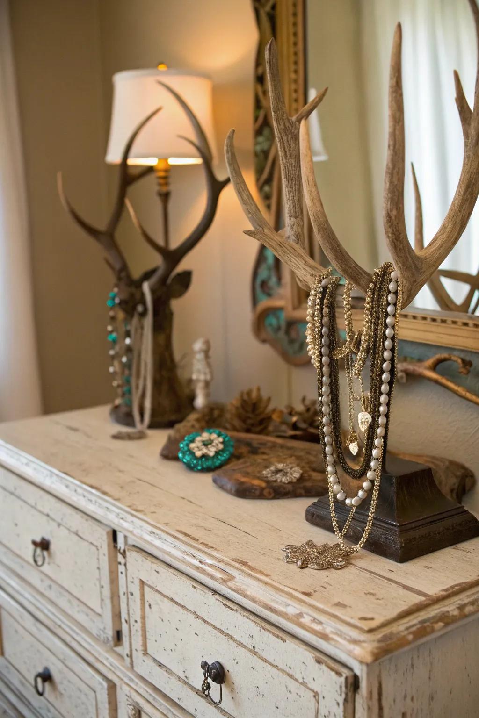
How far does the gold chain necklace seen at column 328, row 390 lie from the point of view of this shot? around 50.2 in
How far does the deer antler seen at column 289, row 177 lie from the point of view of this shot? around 51.0 in
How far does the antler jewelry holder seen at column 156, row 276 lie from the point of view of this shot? around 69.3 in
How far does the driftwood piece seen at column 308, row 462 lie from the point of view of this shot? around 57.7 in
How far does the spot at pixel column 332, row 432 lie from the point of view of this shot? around 50.9 in
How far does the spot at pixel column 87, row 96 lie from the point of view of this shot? around 91.4 in
